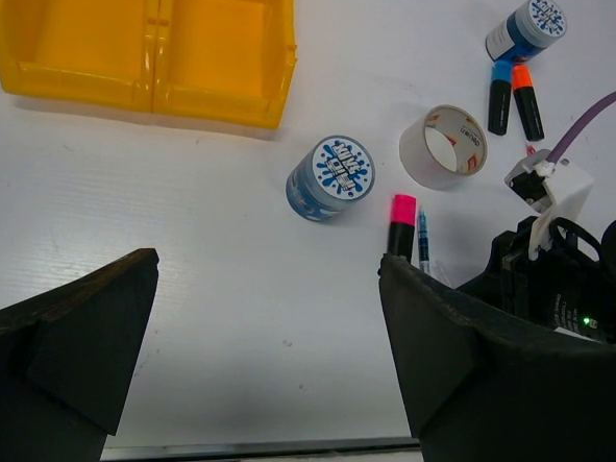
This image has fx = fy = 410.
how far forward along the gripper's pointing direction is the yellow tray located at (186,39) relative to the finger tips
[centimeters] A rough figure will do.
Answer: 33 centimeters forward.
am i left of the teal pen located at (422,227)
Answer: yes
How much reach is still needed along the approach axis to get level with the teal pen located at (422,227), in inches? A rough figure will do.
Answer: Still 8 inches.
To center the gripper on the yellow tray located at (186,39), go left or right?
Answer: Left for the yellow tray located at (186,39).
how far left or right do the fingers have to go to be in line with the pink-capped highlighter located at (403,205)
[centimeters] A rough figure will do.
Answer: Looks like 13 centimeters right.
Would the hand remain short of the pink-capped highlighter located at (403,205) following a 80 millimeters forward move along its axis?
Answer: yes
